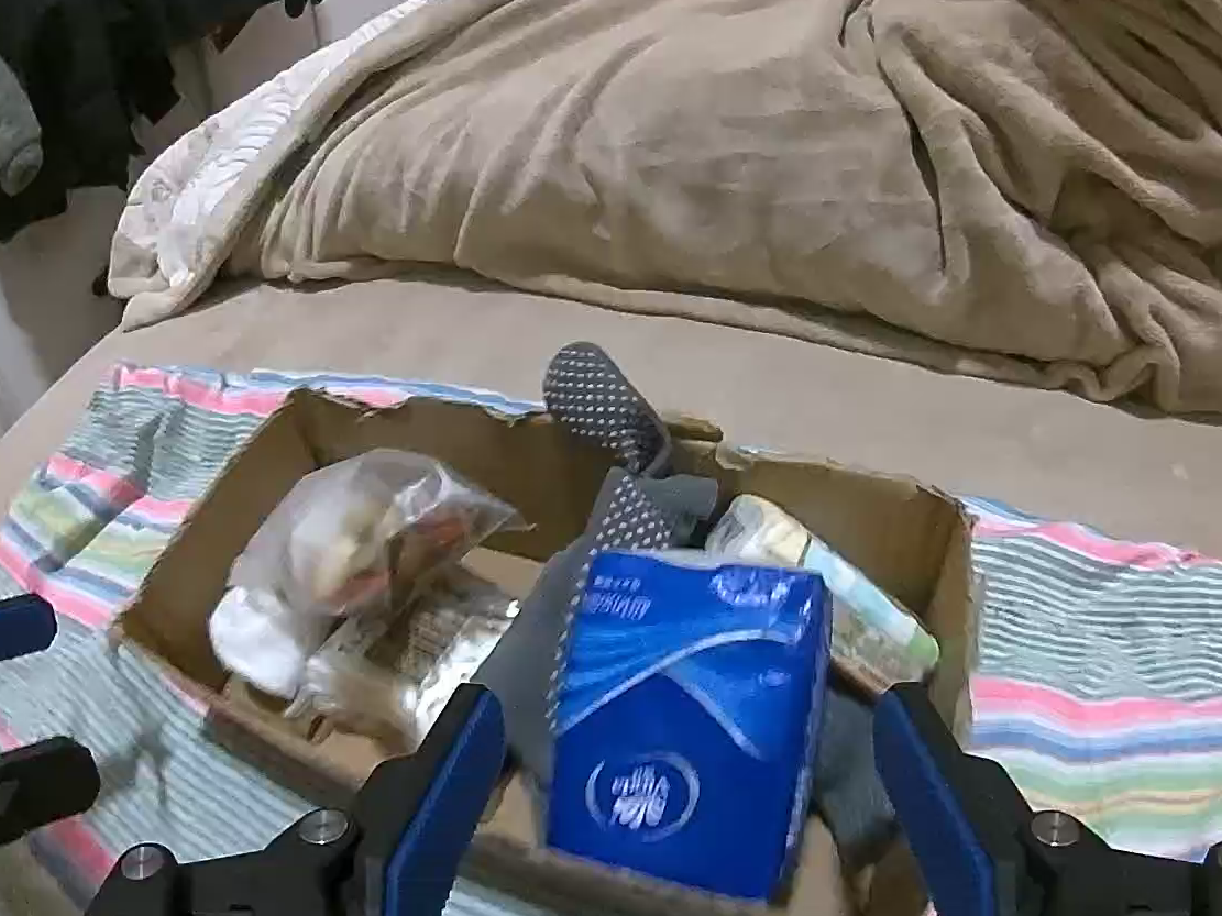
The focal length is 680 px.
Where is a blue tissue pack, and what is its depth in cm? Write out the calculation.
Position in the image: (695, 669)
Opposite edges: (554, 701), (815, 741)
Size in pixels = √((815 − 554)² + (741 − 701)²) = 264 px
Physical size ≈ 5.9 cm
Depth = focal length × physical size ÷ size in pixels = 680 × 5.9 ÷ 264 = 15.2 cm
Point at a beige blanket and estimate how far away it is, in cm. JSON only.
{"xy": [1080, 118], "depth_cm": 28.2}
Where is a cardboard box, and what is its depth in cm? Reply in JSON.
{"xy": [909, 534], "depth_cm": 19.4}
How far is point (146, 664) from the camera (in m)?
0.211
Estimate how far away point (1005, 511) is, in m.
0.264
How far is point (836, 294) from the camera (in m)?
0.378
